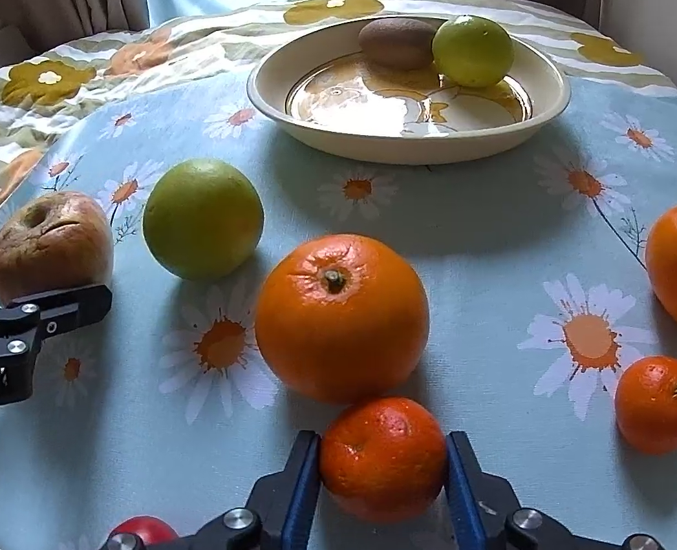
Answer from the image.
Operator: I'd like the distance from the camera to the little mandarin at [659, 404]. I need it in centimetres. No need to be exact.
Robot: ~9 centimetres
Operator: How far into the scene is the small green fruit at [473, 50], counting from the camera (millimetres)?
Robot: ~210 millimetres
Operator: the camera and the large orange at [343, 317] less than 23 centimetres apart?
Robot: yes
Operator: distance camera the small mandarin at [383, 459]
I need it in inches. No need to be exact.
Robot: ~4 inches
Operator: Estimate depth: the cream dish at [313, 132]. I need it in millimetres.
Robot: ~183 millimetres
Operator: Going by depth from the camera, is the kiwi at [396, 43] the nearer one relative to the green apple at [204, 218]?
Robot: no
